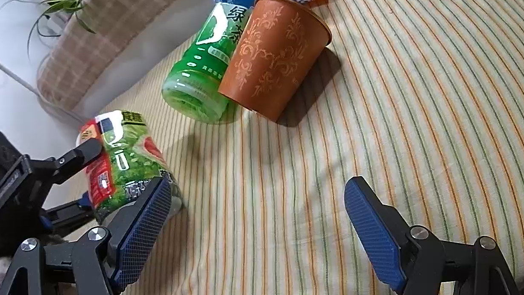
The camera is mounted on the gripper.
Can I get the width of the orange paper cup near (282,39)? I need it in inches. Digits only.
2.2

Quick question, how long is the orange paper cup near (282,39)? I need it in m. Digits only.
0.085

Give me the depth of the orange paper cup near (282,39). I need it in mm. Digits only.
182

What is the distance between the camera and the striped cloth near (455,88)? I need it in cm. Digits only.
13.5

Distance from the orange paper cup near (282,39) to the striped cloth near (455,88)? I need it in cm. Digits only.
12.6

